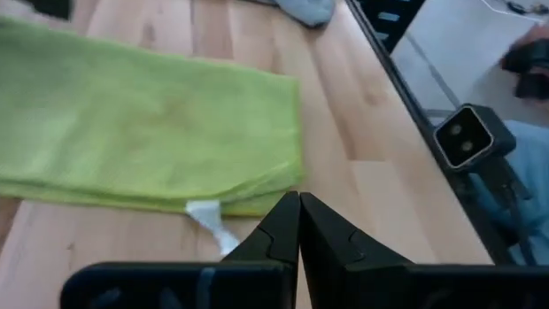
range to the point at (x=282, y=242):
7 centimetres.
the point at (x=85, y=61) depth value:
24 centimetres.
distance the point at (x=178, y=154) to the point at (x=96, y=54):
13 centimetres.
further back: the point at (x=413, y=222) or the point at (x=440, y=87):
The point at (x=440, y=87).
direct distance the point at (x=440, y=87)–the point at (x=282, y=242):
229 centimetres.
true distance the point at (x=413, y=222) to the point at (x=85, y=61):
30 centimetres.
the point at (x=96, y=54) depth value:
25 centimetres.
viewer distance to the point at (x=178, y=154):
21 centimetres.
